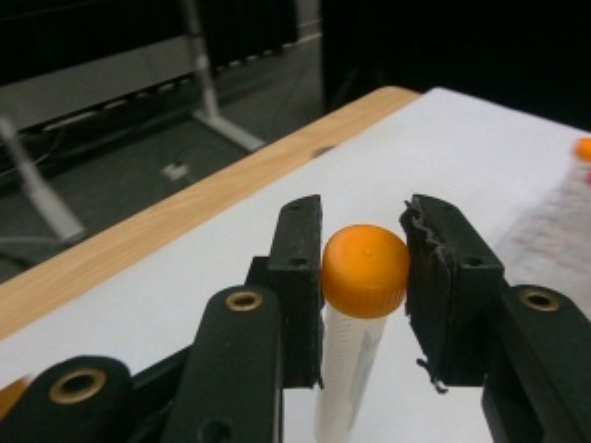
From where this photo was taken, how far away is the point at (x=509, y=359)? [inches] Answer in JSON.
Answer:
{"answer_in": 2.5}
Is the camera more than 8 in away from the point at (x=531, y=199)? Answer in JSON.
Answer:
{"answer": true}
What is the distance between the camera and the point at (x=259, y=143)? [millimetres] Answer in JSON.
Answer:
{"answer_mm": 1776}
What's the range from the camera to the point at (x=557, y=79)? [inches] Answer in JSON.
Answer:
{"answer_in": 37.6}
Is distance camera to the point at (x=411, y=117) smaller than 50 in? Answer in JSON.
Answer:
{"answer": true}
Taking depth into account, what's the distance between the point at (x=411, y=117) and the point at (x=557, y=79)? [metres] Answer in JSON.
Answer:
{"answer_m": 0.566}
